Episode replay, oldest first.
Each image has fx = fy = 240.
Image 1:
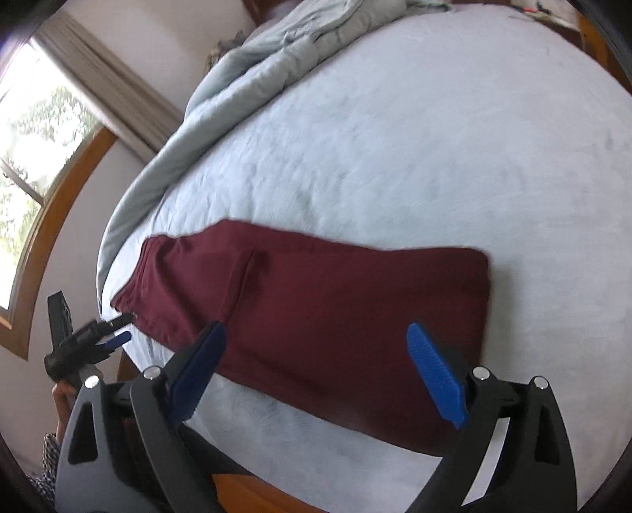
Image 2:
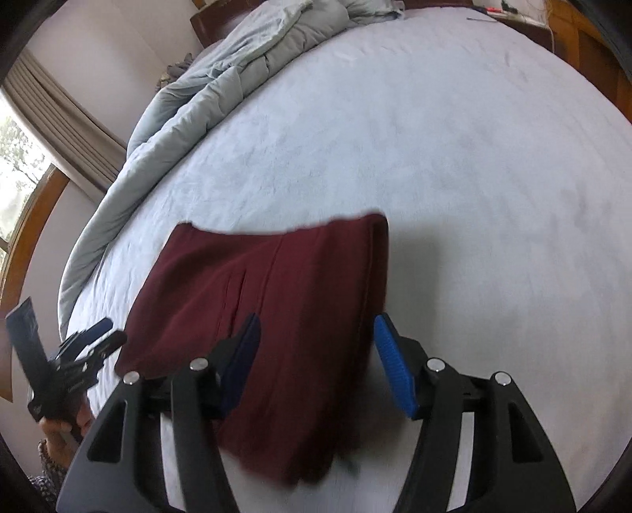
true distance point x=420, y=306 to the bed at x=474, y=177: 15 centimetres
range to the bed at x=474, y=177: 21 centimetres
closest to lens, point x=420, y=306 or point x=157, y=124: point x=420, y=306
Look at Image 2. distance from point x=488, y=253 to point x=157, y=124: 110 centimetres
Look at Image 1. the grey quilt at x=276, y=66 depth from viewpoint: 58 centimetres
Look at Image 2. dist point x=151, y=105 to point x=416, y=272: 109 centimetres
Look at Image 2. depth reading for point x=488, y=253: 17 centimetres
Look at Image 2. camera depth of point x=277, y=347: 15 centimetres
